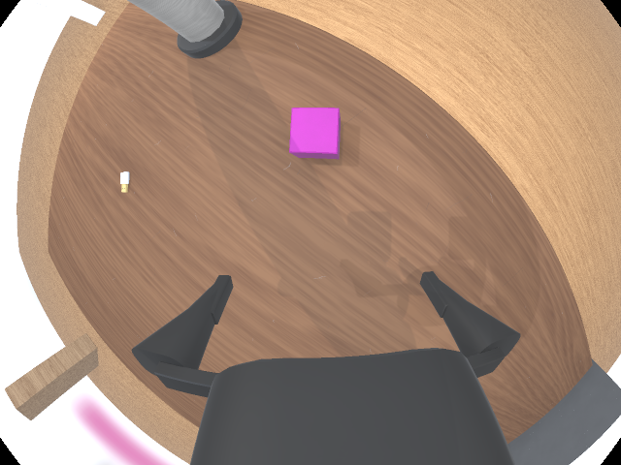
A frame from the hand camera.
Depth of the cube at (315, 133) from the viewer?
0.176 meters

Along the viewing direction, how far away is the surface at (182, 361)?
0.063 meters

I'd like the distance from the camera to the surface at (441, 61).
0.682 meters

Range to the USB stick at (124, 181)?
0.254 meters

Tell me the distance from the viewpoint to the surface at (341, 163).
0.215 meters

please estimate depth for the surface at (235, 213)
0.243 meters

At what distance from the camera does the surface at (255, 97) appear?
0.214 meters

